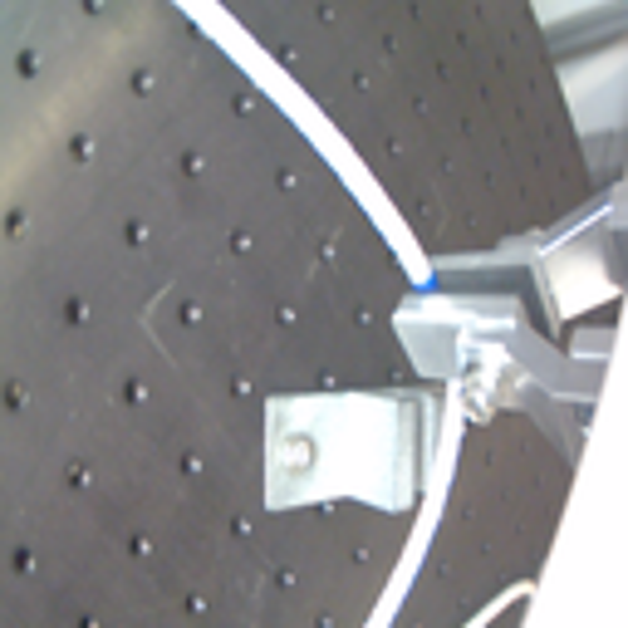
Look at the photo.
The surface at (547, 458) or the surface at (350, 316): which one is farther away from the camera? the surface at (547, 458)
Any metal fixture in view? yes
